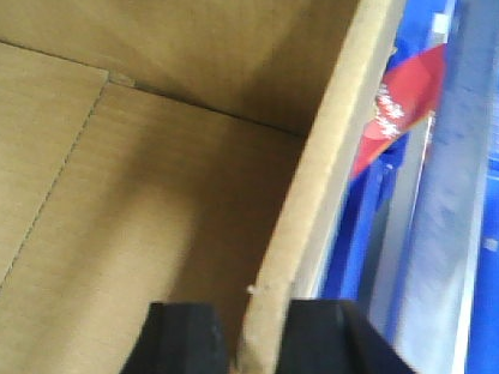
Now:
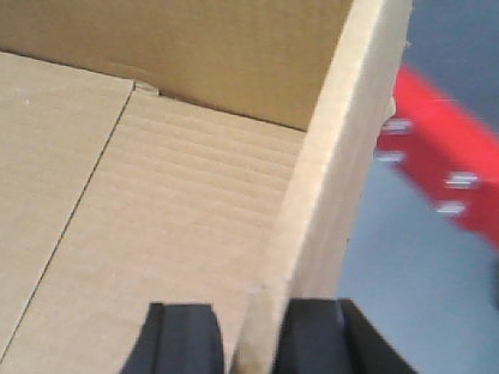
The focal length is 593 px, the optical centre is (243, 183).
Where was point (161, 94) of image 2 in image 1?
[136, 85]
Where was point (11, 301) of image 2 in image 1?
out of view
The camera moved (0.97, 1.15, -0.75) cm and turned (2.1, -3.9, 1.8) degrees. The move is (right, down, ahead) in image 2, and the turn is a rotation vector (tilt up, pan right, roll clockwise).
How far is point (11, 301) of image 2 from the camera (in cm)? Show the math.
Same point in image 1: out of view, so can't triangulate
Depth by eye ≈ 31.2 cm
